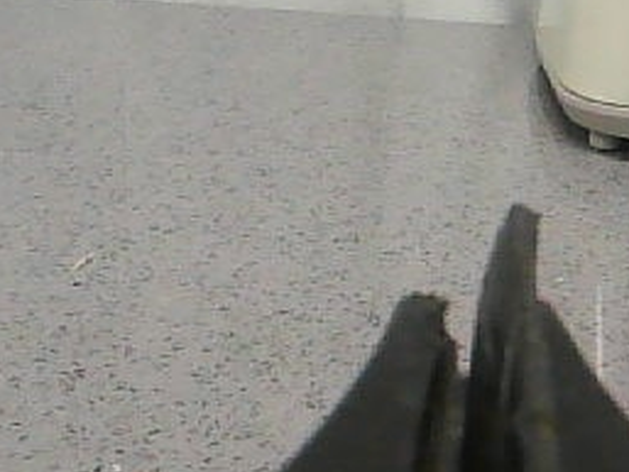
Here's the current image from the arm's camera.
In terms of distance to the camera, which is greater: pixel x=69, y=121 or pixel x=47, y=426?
pixel x=69, y=121
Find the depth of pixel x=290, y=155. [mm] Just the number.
518
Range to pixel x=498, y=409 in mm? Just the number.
105
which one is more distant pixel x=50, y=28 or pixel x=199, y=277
pixel x=50, y=28
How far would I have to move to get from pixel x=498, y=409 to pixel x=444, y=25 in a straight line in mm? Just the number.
673
